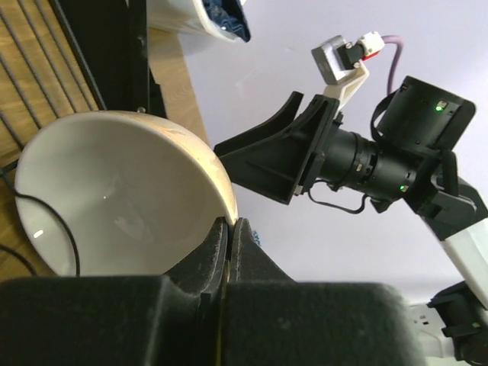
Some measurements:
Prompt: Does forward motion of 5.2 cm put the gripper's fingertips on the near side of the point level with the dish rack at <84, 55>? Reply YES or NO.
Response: YES.

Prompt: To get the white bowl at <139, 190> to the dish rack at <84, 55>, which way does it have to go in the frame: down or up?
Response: Up.

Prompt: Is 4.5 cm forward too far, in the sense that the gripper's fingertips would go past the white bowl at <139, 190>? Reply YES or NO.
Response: YES.

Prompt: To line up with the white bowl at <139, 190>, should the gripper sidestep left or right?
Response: Left.

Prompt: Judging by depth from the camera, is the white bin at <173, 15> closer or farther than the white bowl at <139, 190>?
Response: Farther.

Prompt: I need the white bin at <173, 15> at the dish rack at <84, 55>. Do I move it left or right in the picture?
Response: Left.

